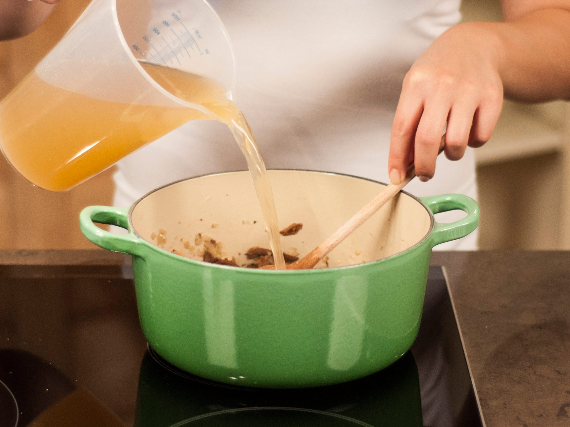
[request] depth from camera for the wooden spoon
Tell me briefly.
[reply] Around 68.8 cm.
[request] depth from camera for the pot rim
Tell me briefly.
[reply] Around 54.1 cm.
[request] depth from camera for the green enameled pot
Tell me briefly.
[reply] Around 54.9 cm.
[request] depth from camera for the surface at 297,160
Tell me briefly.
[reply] Around 97.6 cm.
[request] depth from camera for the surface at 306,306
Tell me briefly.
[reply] Around 55.1 cm.
